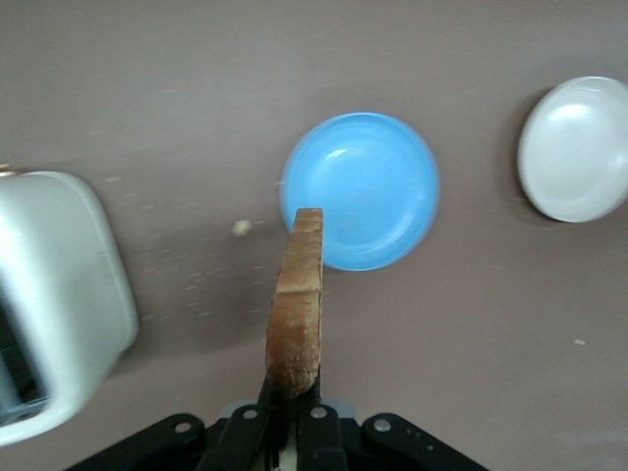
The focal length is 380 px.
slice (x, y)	column 296, row 304
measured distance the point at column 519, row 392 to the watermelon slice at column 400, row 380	can't see any watermelon slice
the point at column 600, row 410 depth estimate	26.2 inches
